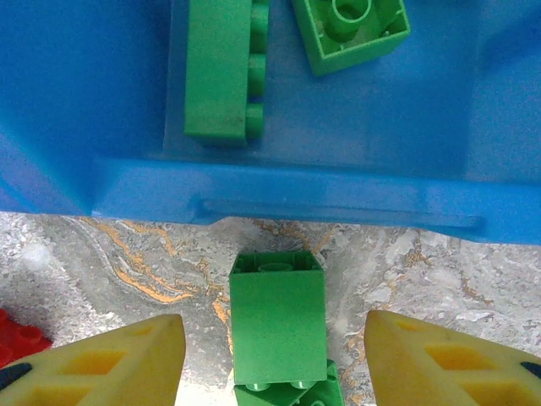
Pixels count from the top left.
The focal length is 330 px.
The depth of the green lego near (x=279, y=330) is 4 in.
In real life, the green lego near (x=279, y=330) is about 2 in long.
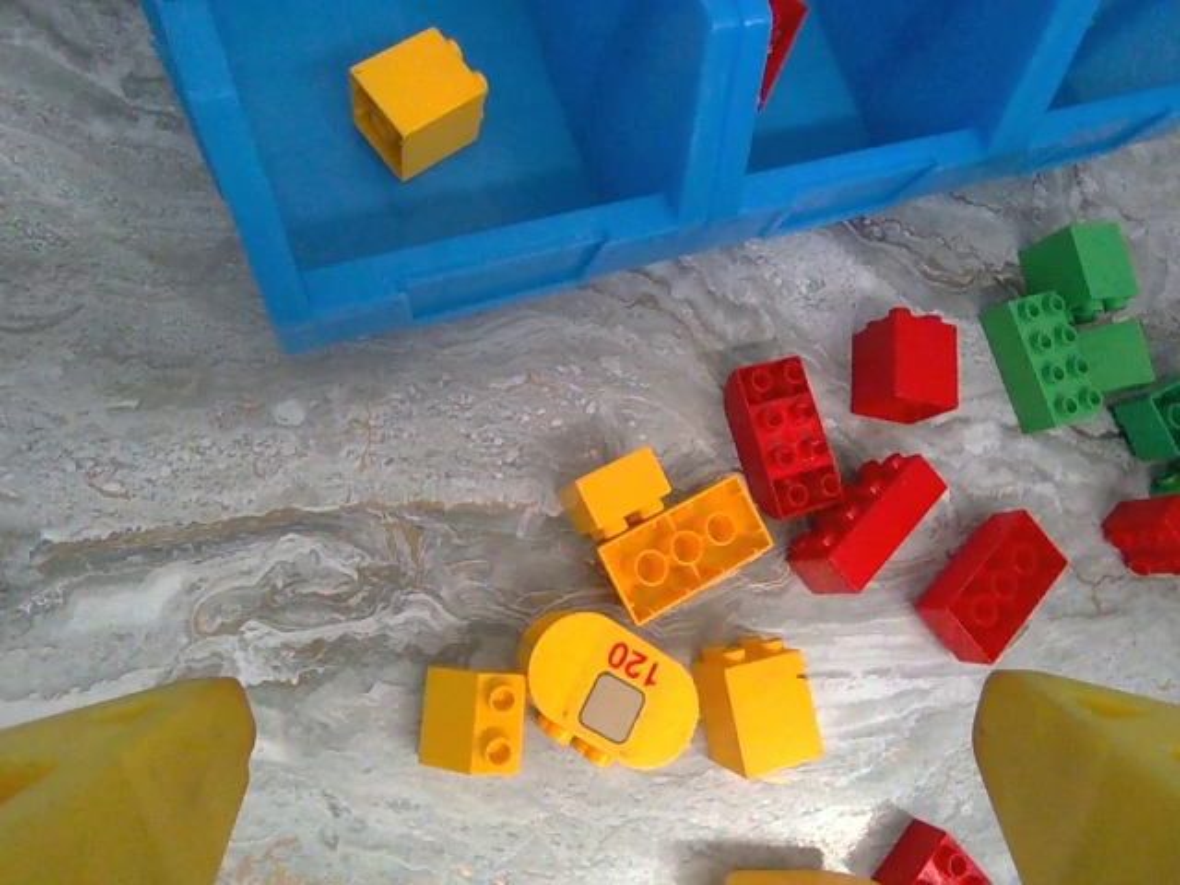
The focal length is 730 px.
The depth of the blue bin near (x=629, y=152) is 11 in.
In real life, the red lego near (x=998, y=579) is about 3 in long.
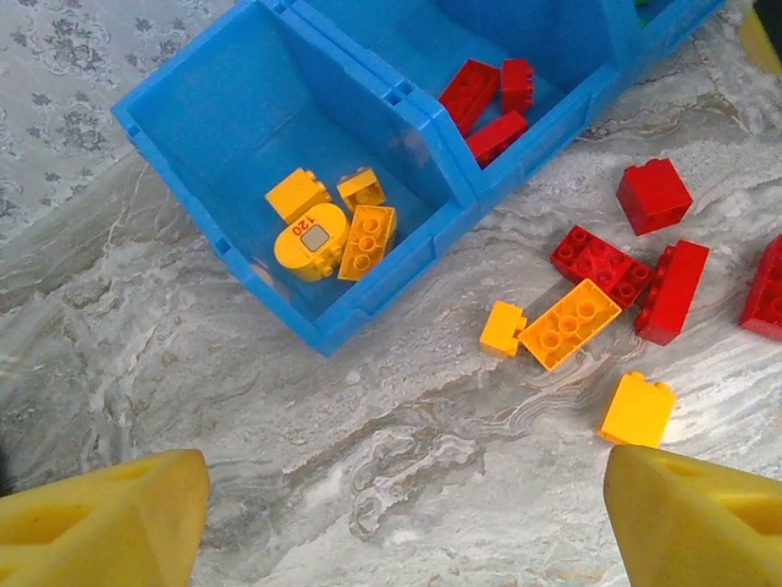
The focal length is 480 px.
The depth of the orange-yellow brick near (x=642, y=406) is 11 in.
